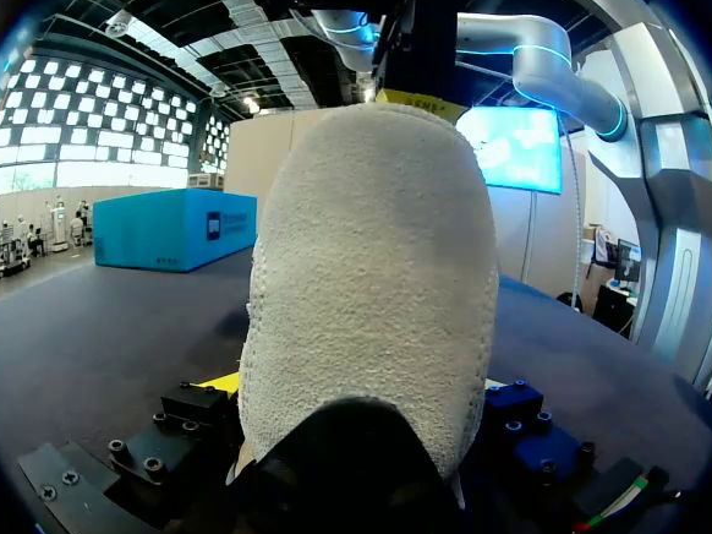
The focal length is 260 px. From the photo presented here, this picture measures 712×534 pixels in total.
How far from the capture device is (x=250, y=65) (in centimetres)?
367.2

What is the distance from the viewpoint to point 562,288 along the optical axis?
2.103 meters

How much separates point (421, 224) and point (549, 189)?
6.299 ft

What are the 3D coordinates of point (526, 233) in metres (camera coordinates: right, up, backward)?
(1.633, 0.330, -2.078)

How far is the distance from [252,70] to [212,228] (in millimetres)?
5534

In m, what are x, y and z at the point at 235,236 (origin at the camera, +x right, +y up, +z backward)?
(-0.286, 0.072, -0.566)

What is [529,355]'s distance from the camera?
0.184m

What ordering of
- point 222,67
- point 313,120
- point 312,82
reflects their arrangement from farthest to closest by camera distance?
point 312,82
point 222,67
point 313,120

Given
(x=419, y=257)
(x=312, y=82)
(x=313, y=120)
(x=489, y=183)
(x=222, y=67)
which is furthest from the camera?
(x=312, y=82)

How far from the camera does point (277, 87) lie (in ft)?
14.939

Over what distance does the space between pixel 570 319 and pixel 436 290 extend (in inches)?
14.36

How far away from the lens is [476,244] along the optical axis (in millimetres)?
57

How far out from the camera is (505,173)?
154.6cm

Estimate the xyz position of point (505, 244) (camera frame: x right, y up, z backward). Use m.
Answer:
(1.409, 0.219, -2.141)

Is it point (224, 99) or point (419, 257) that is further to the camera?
point (224, 99)

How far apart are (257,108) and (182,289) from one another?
22.314 feet

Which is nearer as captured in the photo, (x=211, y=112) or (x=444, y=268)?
(x=444, y=268)

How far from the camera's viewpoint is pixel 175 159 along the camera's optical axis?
4.661 metres

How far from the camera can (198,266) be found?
40.5 centimetres

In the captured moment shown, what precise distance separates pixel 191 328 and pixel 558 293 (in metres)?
3.001

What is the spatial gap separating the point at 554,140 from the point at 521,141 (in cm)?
26.5

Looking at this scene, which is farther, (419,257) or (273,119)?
(273,119)

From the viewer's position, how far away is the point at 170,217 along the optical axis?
0.344 meters
